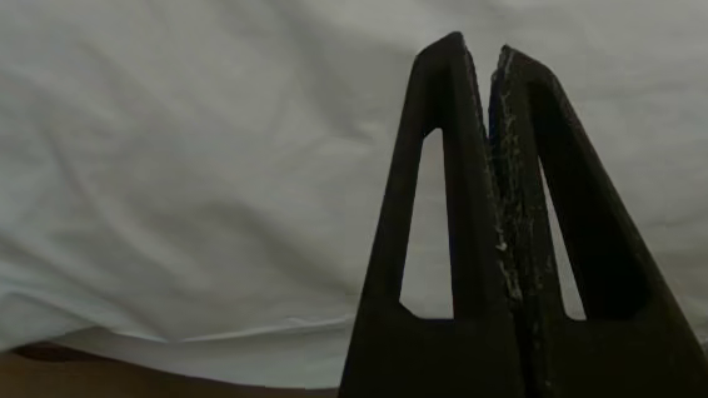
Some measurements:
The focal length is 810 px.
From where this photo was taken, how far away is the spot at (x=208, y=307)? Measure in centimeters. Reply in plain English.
Measured from the camera, the spot at (x=208, y=307) is 41.8 centimeters away.
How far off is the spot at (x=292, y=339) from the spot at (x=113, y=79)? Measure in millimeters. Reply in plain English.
The spot at (x=113, y=79) and the spot at (x=292, y=339) are 200 millimeters apart.
